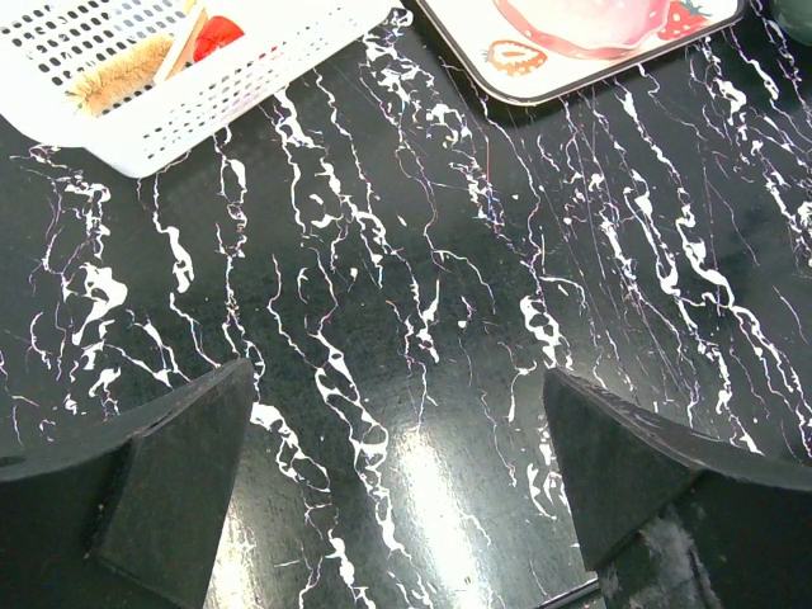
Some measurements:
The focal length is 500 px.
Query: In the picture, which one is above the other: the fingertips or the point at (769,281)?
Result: the point at (769,281)
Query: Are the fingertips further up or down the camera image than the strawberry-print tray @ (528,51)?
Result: down
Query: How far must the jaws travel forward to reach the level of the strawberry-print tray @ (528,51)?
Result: 41.0 cm
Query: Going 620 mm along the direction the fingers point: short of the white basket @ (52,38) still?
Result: nope
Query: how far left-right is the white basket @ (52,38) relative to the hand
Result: left 28.2 cm
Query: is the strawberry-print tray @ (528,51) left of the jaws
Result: nope
